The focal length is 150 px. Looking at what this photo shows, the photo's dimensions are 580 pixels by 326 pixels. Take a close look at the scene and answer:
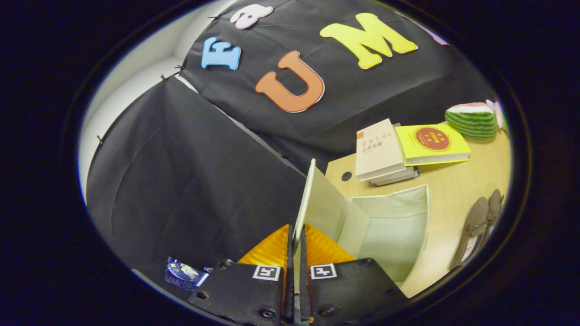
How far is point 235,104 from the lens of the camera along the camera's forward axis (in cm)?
78.5

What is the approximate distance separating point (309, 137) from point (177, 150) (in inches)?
30.74

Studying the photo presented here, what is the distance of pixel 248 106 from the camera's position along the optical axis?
772 mm

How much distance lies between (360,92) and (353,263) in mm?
681

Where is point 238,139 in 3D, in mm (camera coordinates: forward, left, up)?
(847, 345, 209)

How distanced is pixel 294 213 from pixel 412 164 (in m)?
0.760

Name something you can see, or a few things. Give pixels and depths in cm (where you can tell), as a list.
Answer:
- small blue packet (182, 272)
- pale storage box (394, 226): 32.9 cm
- watermelon-slice toy (472, 120)
- wooden table (453, 180)
- yellow book (430, 143)

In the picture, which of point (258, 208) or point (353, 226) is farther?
point (258, 208)

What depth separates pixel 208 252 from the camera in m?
0.636

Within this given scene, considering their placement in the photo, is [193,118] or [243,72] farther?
[193,118]

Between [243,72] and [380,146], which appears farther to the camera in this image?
[243,72]

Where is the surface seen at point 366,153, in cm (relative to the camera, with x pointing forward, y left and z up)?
(48.5, -25.4, 6.2)

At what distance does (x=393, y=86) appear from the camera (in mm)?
423

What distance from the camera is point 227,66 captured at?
22.87 inches

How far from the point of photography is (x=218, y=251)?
67.1 centimetres

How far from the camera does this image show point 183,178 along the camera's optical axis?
0.661 metres

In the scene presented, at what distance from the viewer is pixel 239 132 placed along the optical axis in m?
0.855

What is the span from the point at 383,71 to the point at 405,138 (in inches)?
13.65
